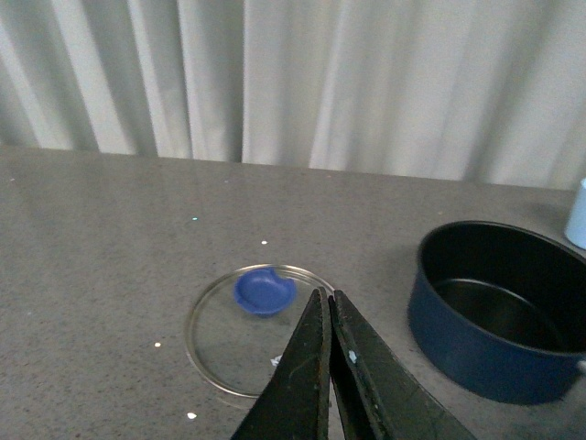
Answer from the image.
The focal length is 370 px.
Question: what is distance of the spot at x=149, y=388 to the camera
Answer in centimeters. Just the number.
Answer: 32.0

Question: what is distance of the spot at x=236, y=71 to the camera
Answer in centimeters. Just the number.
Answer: 63.6

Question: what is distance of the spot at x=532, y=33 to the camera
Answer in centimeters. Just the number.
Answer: 53.3

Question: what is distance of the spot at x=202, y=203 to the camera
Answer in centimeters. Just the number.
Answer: 58.7

